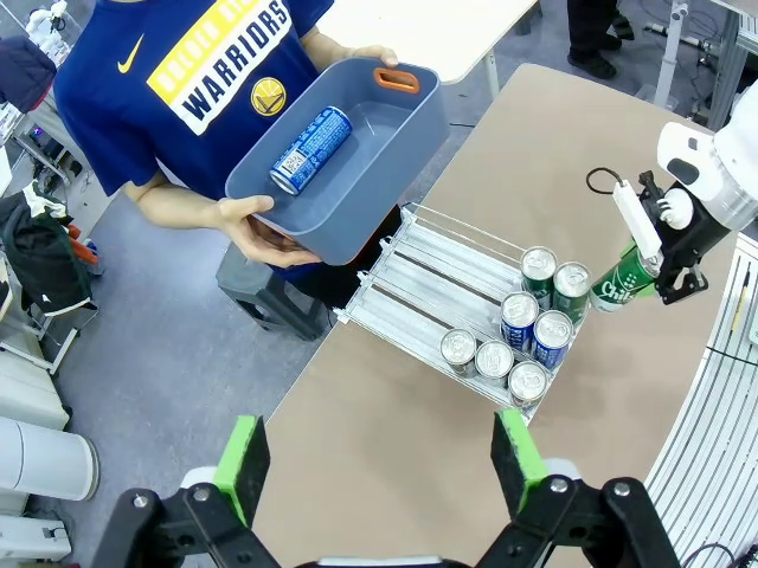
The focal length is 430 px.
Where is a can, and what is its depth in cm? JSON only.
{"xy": [329, 129], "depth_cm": 57.6}
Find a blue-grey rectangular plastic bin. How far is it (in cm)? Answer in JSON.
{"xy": [393, 107], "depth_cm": 62.1}
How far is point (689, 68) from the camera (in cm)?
178.6
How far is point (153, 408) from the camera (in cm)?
188.1
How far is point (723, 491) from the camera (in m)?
0.548
